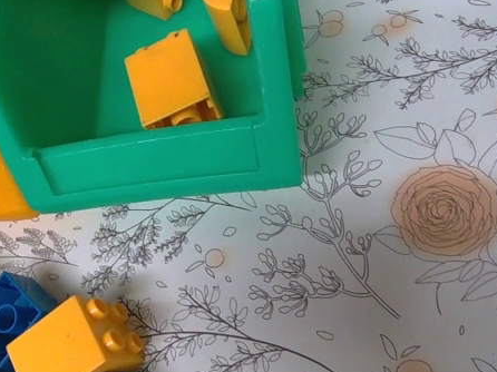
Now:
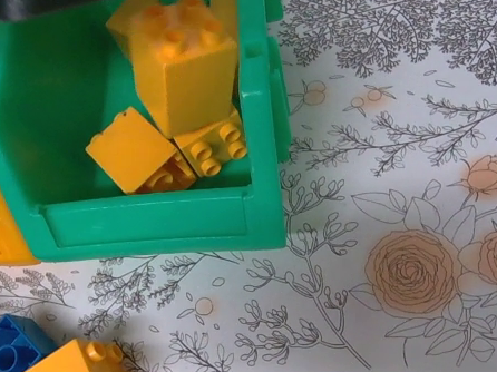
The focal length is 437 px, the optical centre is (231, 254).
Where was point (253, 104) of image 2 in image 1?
[263, 8]
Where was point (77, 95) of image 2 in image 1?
[73, 36]
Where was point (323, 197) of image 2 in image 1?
[343, 135]
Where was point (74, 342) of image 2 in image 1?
[73, 298]
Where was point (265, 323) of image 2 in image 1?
[281, 273]
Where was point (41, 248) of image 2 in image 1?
[37, 197]
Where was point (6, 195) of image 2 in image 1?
out of view
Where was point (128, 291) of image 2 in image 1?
[133, 245]
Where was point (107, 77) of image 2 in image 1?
[106, 22]
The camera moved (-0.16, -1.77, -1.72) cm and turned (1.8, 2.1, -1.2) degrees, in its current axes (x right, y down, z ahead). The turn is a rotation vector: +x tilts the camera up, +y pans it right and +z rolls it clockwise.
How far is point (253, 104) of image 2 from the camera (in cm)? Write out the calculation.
Same point in image 1: (263, 8)
Lens distortion: small
Corrected for the turn = (263, 8) rotated by (-1.8, -2.1, 1.2) degrees = (251, 27)
Disparity in y = 27 - 104 = -77 px
Pixels from centre = 27 - 254 = -227 px
Depth = (focal length × move down - pixels from centre × move ahead) / disparity = (437 × (-1.77) - (-227) × (-1.72)) / (-77) = (-773.49 - 390.44) / (-77) = -1163.93 / (-77) = 15.1 cm
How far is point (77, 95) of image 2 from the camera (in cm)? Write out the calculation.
Same point in image 1: (73, 36)
Lens distortion: small
Corrected for the turn = (73, 36) rotated by (-1.8, -2.1, 1.2) degrees = (62, 47)
Disparity in y = 47 - 95 = -48 px
Pixels from centre = 47 - 254 = -207 px
Depth = (focal length × move down - pixels from centre × move ahead) / disparity = (437 × (-1.77) - (-207) × (-1.72)) / (-48) = (-773.49 - 356.04) / (-48) = -1129.53 / (-48) = 23.5 cm
